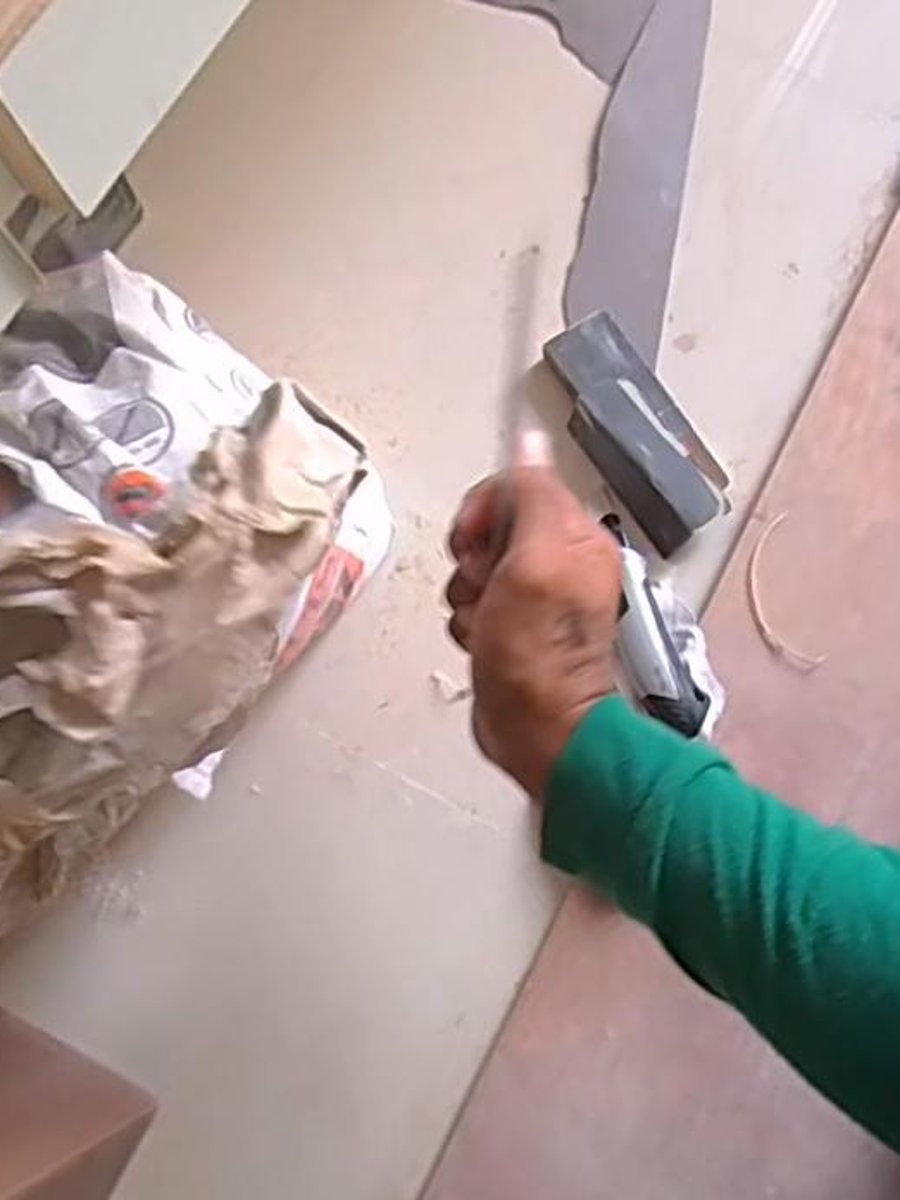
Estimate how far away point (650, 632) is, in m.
0.634
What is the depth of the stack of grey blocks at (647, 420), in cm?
67.6
